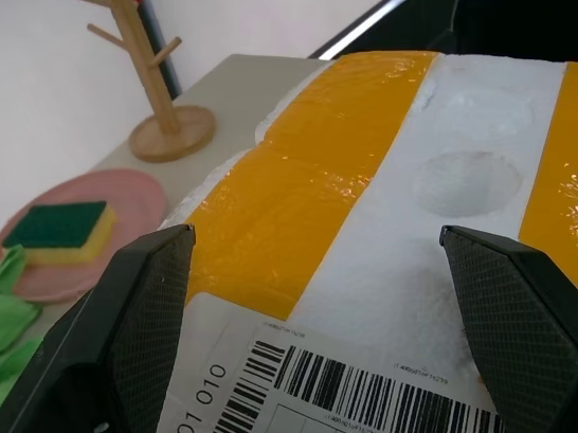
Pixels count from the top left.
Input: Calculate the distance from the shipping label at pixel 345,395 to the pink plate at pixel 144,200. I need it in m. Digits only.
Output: 0.418
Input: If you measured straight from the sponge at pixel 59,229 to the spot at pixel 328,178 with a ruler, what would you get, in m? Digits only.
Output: 0.388
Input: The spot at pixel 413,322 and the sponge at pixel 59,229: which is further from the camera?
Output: sponge at pixel 59,229
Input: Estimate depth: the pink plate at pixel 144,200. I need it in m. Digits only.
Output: 0.469
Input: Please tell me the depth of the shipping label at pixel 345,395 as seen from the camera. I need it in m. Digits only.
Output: 0.094
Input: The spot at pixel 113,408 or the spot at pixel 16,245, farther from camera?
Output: spot at pixel 16,245
